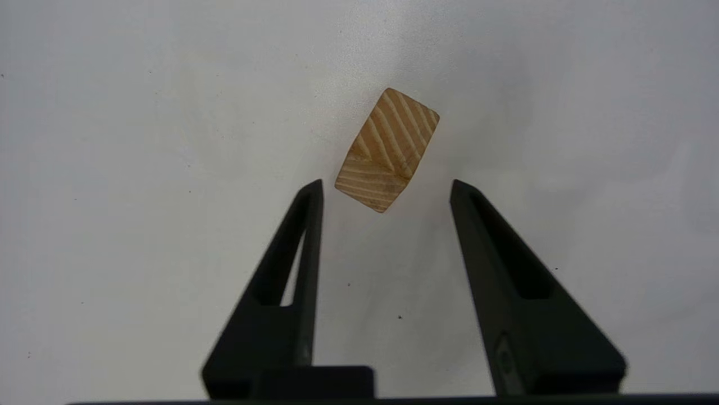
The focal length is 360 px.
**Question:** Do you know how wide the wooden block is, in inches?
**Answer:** 1.0 in

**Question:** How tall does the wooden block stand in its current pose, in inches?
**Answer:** 1.0 in

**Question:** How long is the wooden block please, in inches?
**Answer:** 1.9 in

